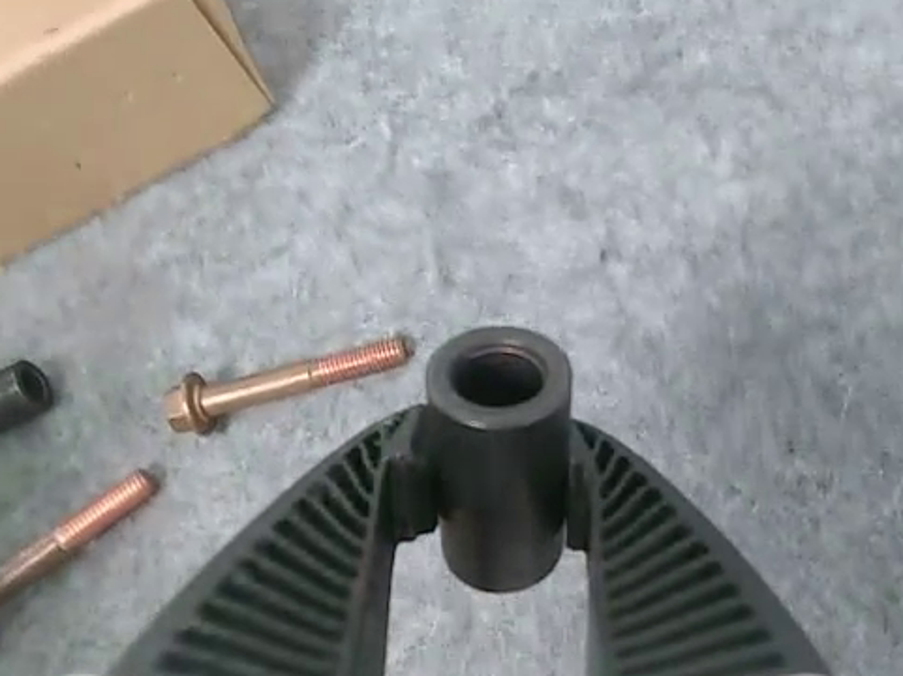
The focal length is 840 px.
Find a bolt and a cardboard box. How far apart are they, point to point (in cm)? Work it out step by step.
Bolt: at (196, 406), depth ~ 26.2 cm
Cardboard box: at (91, 64), depth ~ 26.9 cm
Offset across the image ~ 11.3 cm
Depth offset = 26.9 - 26.2 = 0.7 cm
Distance = sqrt(offset across the image**2 + depth offset**2) = sqrt(11.3**2 + 0.7**2) = 11.3 cm
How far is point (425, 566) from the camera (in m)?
0.243
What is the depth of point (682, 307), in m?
0.263
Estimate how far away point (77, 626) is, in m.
0.253
